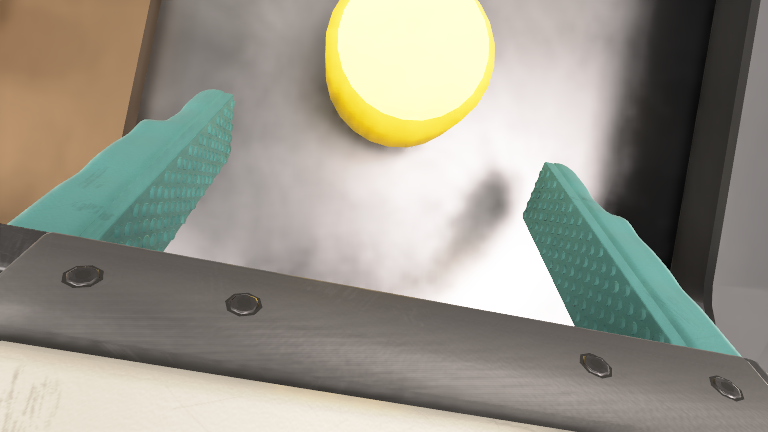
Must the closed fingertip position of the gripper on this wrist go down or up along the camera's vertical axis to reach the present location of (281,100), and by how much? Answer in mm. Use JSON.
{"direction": "up", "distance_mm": 26}

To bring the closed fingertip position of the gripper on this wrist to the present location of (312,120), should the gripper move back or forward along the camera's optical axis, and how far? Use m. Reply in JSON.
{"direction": "forward", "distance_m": 0.022}

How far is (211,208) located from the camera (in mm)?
202

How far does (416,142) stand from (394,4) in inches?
1.94

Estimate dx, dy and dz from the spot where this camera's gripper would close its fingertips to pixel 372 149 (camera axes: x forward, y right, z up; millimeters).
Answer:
(24, -6, 7)

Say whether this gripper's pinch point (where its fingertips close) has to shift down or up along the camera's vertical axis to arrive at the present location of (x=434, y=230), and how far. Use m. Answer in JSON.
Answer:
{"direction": "down", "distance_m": 0.027}

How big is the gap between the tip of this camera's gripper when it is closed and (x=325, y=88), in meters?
0.045

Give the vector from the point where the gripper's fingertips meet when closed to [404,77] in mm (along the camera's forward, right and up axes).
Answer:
(-19, 6, 24)

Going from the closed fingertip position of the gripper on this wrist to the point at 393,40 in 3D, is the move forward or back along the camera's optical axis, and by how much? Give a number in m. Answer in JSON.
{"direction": "back", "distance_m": 0.019}

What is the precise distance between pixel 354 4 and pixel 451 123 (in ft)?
0.163

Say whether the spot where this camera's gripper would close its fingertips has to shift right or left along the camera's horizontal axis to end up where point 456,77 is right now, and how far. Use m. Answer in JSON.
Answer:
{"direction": "right", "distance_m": 0.023}

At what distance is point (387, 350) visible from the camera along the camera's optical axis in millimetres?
67

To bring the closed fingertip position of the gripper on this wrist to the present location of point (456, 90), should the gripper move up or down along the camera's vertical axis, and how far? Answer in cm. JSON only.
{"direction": "up", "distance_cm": 2.1}

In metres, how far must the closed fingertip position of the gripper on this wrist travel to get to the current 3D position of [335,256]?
0.048

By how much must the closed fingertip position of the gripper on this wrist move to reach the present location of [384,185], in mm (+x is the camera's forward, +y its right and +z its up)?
(25, -1, -8)

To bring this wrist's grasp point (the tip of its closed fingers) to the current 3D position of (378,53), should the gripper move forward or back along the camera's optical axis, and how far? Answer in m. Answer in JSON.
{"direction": "back", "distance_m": 0.020}

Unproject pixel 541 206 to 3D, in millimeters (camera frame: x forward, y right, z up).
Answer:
(179, 55, 3)

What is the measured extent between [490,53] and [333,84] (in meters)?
0.053

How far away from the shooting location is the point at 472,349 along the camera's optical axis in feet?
0.232

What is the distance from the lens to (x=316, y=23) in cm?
20.6
